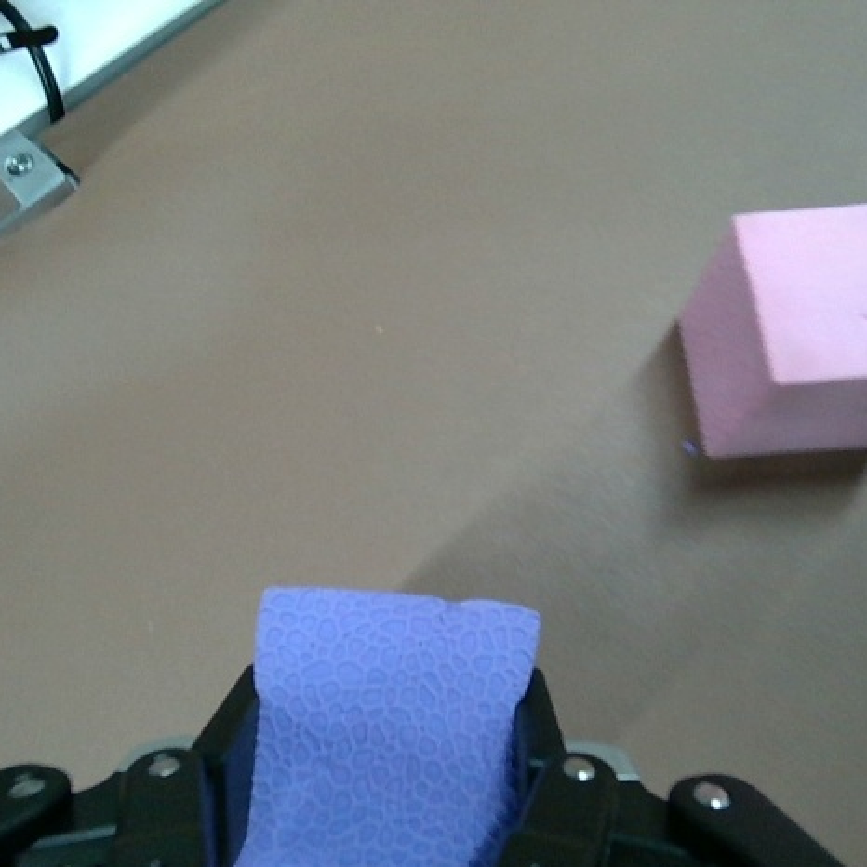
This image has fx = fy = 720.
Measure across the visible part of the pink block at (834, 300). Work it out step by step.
Real size ≈ 8.0 cm
Edges: (827, 209), (846, 448)
Size in pixels = √((846 - 827)² + (448 - 209)²) = 240 px
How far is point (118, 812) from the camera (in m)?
0.105
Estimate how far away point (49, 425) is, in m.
0.269
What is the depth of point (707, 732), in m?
0.222
